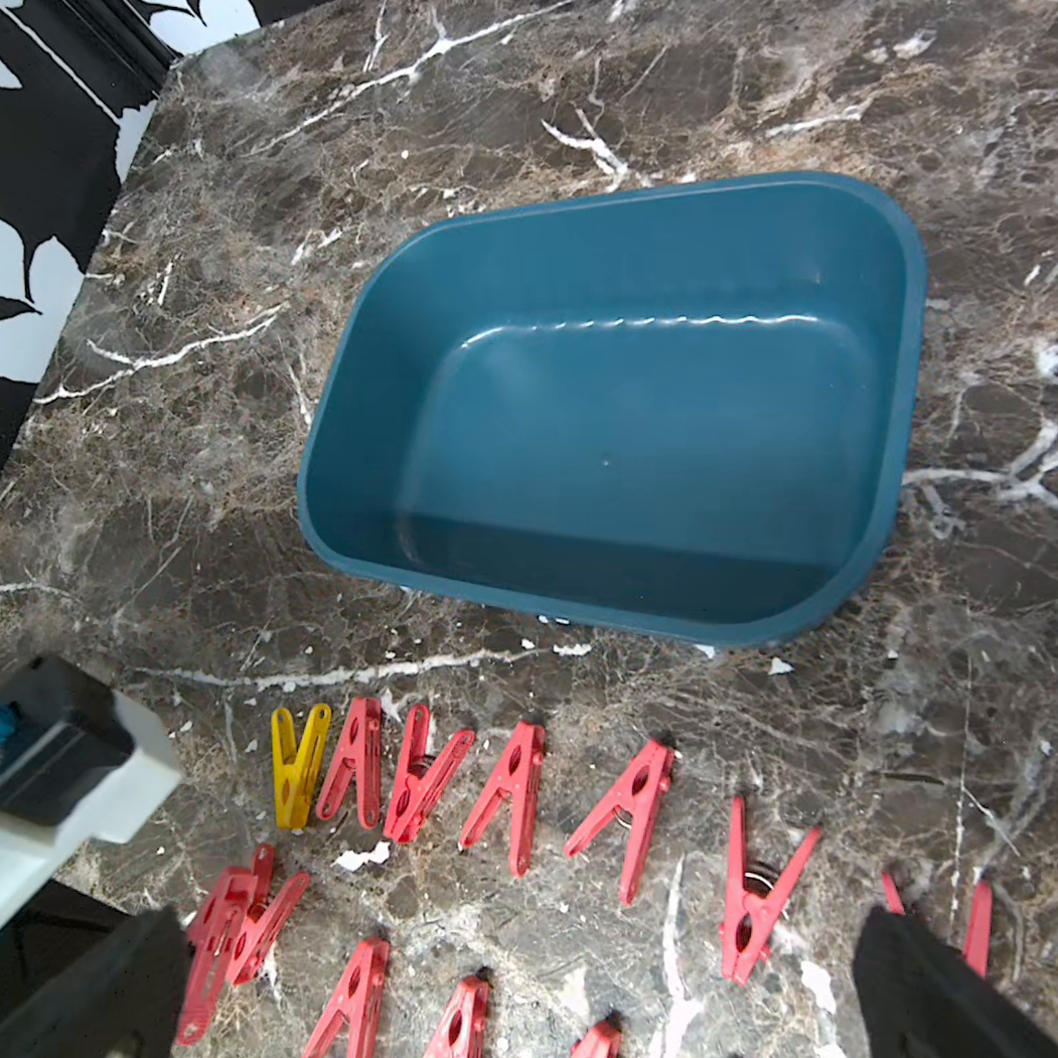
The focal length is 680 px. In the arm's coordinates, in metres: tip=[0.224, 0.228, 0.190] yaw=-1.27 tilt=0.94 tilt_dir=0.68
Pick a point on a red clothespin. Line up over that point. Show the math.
Red clothespin: pixel (642, 783)
Going straight down, the gripper lands at: (740, 886)
Gap right in the image ≈ -0.034 m
Gap up in the image ≈ 0.033 m
Image right, in the arm's axes = (cos(yaw), sin(yaw)) = (cos(-1.27), sin(-1.27)) = (0.296, -0.955)
Image up, in the arm's axes = (-sin(yaw), cos(yaw)) = (0.955, 0.296)
Move = gap right · image right + gap up · image up = -0.034 · (0.296, -0.955) + 0.033 · (0.955, 0.296) = (0.021, 0.042) m
Goal = tip + move = (0.224, 0.228) + (0.021, 0.042) = (0.245, 0.270) m
Distance to move = √(0.021² + 0.042²) = 0.047 m
Lined up already (within 0.02 m)? 0.047 ≥ 0.02, so no
